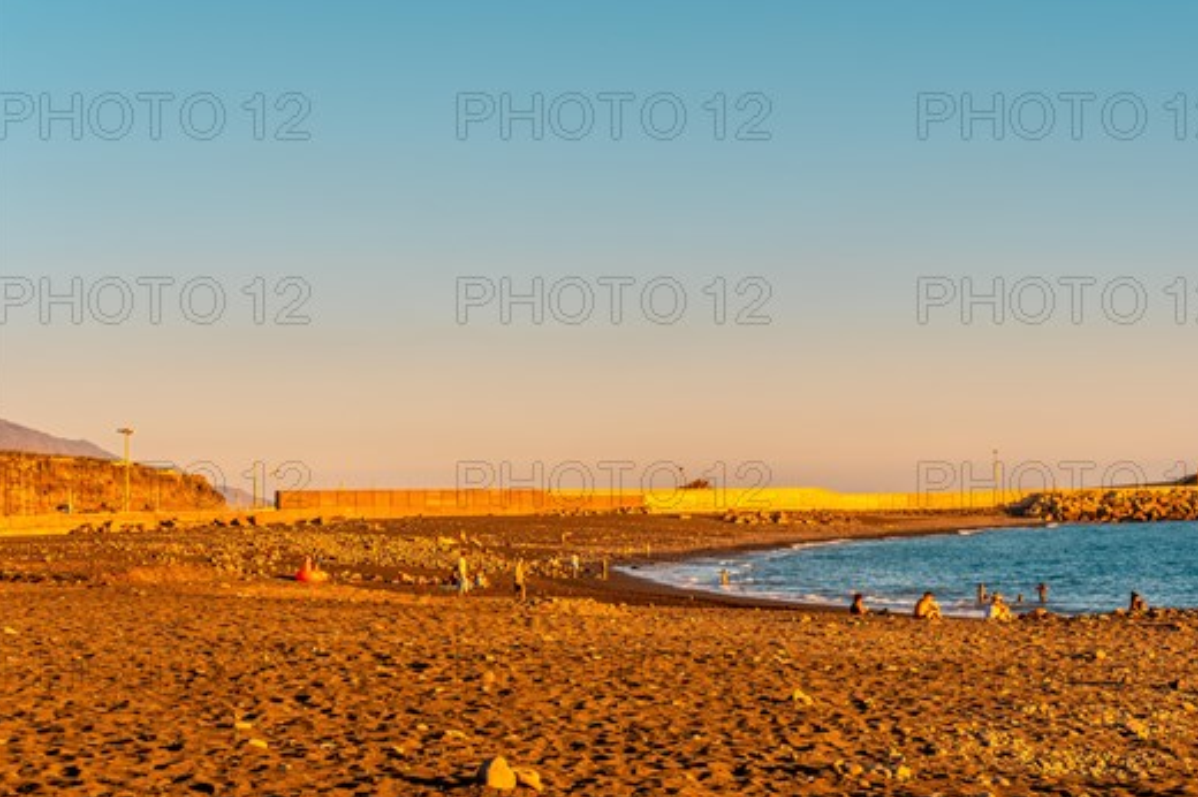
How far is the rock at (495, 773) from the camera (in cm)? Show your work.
Opposite edges: (477, 776), (517, 776)
True size ≈ 34.7 cm
Apparent size = 517 - 477 = 40 px
Focal length ≈ 1280 px
Depth = focal length × true size / apparent size = 1280 × 34.7 / 40 = 1110.4 cm
